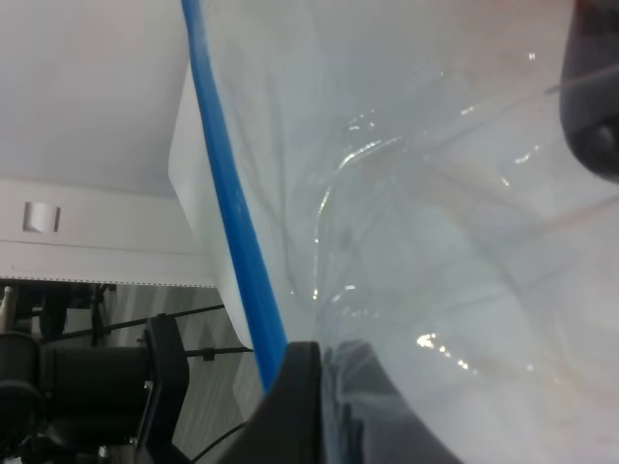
Pixel column 36, row 241 closer than pixel column 61, row 415? Answer yes or no.

no

Checking: how far is pixel column 427, row 95 from pixel column 61, row 415?

Straight line: 43.8 cm.

Please verify whether the lens is less than 20 cm from pixel column 380, row 76. Answer yes or no.

no

